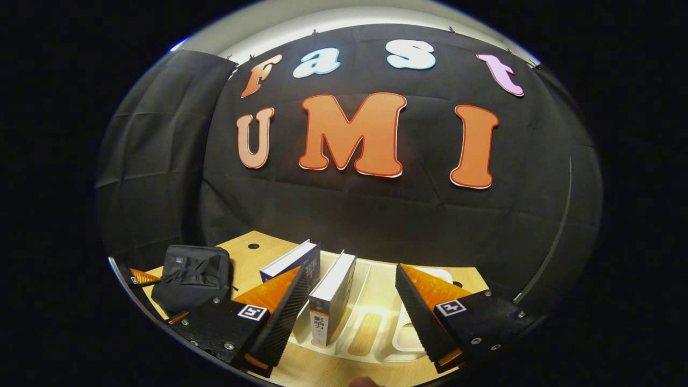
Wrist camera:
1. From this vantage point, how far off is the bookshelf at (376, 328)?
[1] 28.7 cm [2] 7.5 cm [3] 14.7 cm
1
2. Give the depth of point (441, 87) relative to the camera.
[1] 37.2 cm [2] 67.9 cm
1
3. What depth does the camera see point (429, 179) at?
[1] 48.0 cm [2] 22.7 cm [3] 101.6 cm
1
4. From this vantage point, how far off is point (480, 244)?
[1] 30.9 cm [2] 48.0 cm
2
